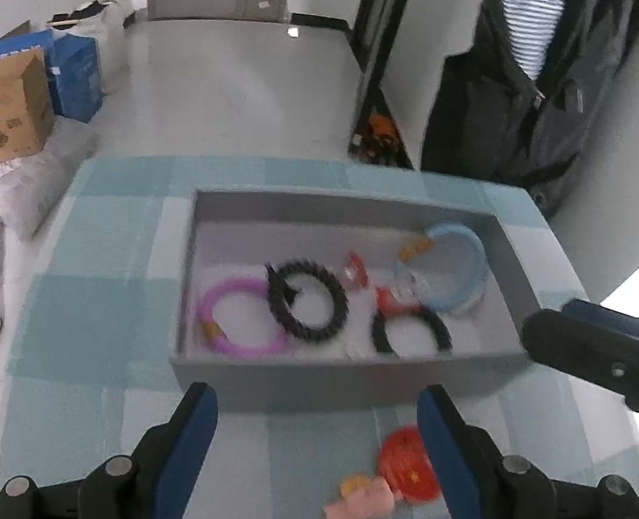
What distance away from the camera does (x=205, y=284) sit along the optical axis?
21.1 cm

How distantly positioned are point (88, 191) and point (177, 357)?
0.666 ft

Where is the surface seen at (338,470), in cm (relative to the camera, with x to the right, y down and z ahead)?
(1.0, 10.4, 16.3)

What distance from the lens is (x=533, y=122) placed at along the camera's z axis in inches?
14.55

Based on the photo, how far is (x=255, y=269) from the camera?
0.748 ft

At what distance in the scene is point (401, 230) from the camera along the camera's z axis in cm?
22.4

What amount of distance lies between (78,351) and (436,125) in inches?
21.49

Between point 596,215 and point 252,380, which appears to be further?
point 596,215

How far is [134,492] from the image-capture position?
61mm

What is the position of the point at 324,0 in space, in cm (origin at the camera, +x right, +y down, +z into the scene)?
(3.4, -157.7, 186.2)

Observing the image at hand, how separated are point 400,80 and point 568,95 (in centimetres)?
87.6

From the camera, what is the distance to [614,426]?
0.651ft

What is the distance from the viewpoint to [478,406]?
0.649 ft

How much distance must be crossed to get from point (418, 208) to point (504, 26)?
0.789ft

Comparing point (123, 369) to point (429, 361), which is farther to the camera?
point (123, 369)

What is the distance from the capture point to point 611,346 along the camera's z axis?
3.49 inches

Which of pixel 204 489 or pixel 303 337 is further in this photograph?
pixel 303 337

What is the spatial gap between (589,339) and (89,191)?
0.318 metres

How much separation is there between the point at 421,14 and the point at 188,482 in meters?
1.221

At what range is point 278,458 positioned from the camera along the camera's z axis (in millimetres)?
162

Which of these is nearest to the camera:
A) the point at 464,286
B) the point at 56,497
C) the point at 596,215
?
the point at 56,497

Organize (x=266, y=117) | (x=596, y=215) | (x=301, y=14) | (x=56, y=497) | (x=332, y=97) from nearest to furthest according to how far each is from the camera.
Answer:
1. (x=56, y=497)
2. (x=596, y=215)
3. (x=266, y=117)
4. (x=332, y=97)
5. (x=301, y=14)

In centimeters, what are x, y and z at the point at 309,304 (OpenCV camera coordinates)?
(-0.6, 2.7, 22.1)
